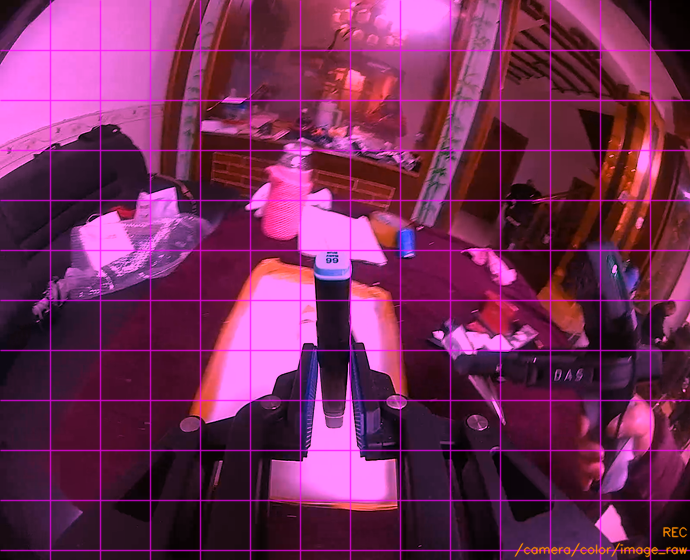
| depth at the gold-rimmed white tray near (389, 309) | 35.2 centimeters |
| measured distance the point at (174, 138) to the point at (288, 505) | 177.1 centimeters |
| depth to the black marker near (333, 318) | 10.0 centimeters |
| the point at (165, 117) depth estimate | 108.6 centimeters |
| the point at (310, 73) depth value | 110.3 centimeters |
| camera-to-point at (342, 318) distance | 10.0 centimeters |
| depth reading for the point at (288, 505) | 16.3 centimeters |
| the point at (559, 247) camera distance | 246.4 centimeters |
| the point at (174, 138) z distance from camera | 123.5 centimeters |
